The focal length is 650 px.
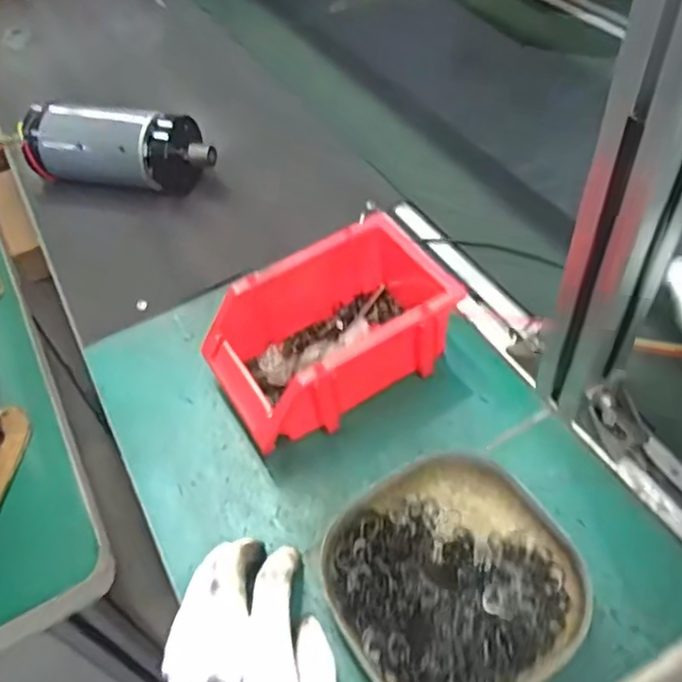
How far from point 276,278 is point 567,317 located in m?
0.220

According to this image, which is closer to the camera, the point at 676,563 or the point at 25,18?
the point at 676,563

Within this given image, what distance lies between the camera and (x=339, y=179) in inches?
26.94

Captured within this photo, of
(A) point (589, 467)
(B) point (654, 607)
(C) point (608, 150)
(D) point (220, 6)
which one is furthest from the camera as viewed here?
(D) point (220, 6)

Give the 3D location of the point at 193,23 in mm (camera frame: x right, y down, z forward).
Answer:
(-224, -483, 979)

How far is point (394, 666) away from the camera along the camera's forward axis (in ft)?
1.262

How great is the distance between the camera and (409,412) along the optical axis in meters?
0.511

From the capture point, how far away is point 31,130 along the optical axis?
2.270 feet

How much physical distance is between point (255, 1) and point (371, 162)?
0.490m

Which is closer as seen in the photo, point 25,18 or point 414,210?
point 414,210

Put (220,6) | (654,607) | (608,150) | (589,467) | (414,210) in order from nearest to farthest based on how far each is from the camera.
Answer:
(608,150) → (654,607) → (589,467) → (414,210) → (220,6)

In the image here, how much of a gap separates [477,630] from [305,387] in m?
0.184

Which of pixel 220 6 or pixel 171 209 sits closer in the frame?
pixel 171 209

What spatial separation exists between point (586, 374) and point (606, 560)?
120mm

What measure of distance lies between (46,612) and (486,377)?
35.8 cm

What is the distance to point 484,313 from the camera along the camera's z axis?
1.838ft

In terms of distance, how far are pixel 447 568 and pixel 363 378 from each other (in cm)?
14.2

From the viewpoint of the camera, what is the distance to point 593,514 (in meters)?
0.440

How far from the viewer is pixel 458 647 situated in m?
0.382

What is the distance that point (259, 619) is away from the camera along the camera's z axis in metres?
0.387

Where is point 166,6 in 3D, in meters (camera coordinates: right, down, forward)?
(-0.280, -0.536, 1.031)

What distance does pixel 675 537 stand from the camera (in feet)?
1.385

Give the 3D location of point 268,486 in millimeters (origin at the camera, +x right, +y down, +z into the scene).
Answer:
(-53, 107, 479)
